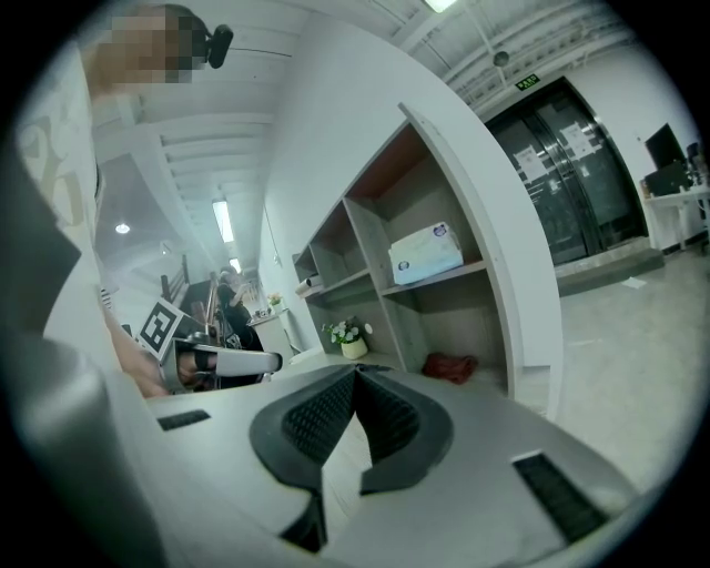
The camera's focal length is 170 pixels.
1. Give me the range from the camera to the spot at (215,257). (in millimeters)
It's 2951 mm away.
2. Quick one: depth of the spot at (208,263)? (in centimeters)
Looks like 296.1 cm.
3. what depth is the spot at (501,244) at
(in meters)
The spot at (501,244) sits about 0.271 m away.
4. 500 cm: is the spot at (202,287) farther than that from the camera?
no
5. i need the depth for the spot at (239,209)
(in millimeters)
I'd say 2138 mm.
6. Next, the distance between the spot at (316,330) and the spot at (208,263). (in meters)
About 3.711 m apart.
